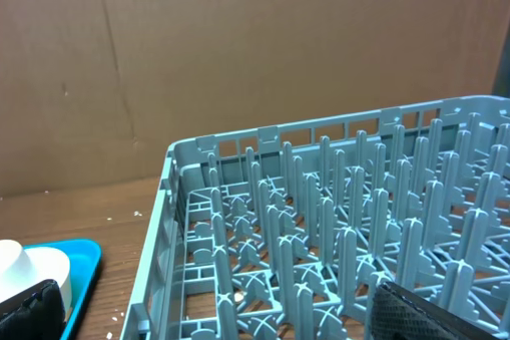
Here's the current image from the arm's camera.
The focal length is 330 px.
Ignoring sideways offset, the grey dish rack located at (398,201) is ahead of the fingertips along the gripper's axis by ten inches.
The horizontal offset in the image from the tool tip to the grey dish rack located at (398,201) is eight inches to the right.
